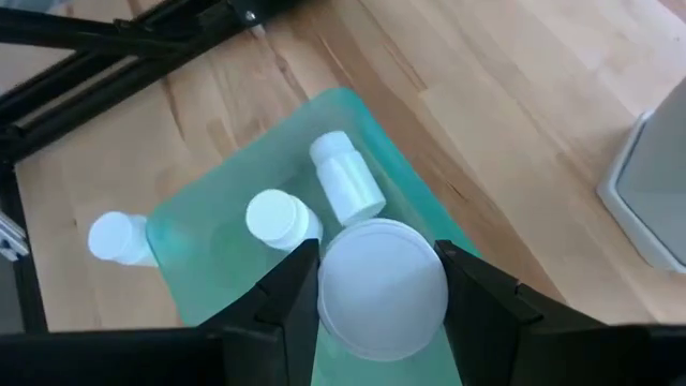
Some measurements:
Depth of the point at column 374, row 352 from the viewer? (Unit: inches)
3.5 in.
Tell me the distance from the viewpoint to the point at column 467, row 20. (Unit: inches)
13.1 in.
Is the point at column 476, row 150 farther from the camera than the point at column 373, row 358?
Yes.
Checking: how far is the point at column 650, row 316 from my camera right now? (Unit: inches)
9.6 in.
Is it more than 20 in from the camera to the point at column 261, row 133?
No.
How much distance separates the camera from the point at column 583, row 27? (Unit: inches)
12.2 in.
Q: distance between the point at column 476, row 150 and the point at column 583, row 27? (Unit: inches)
6.0 in.
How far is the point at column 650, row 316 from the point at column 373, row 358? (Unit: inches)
10.2 in.
